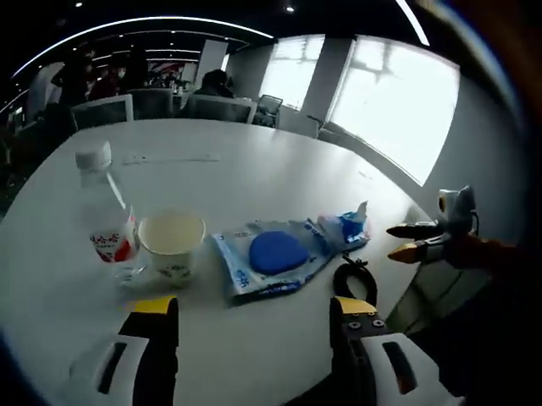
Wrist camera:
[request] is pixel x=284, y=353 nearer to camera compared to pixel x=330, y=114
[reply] Yes
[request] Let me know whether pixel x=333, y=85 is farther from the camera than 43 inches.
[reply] Yes
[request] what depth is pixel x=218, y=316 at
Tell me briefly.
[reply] Around 7.9 inches.
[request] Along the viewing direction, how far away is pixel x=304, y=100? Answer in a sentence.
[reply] The depth is 112.3 inches.
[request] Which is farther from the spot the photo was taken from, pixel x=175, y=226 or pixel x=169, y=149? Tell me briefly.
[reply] Looks like pixel x=169, y=149.
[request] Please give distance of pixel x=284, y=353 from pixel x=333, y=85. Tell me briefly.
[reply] About 129.6 inches.
